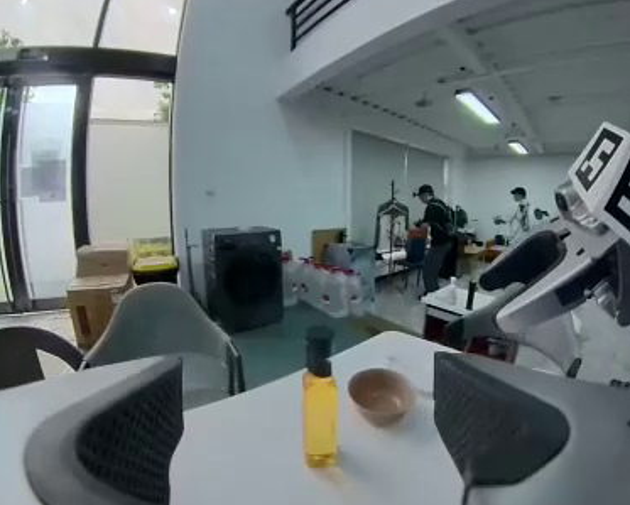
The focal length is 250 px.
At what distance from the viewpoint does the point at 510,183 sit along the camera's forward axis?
491.5 cm

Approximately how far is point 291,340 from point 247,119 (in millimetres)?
2577

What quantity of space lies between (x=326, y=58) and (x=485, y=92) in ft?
7.72

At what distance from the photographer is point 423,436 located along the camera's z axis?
0.36 meters

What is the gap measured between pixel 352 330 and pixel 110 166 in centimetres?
313.5

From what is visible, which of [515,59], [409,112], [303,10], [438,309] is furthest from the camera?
[409,112]

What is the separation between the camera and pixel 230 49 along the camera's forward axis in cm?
256.0

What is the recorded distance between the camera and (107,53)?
6.354 feet

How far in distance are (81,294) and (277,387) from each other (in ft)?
7.02

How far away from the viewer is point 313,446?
30.6 cm

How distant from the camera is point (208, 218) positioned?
2.81 m

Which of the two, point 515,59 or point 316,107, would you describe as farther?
point 316,107

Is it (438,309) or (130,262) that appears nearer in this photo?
(438,309)

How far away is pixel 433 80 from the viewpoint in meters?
2.78

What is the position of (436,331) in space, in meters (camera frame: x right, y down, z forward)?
(0.809, 0.539, 1.604)

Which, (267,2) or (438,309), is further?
(267,2)

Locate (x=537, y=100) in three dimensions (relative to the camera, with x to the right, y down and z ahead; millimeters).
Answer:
(3336, -2210, 2735)

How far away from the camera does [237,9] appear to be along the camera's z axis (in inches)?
96.81

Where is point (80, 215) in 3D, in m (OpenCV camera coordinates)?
(-2.551, -0.365, 2.208)

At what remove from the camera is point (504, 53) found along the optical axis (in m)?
1.89

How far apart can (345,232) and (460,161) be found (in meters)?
4.22

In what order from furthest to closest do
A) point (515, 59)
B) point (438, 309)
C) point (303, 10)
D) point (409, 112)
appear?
1. point (409, 112)
2. point (303, 10)
3. point (515, 59)
4. point (438, 309)

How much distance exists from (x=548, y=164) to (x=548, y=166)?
37 millimetres
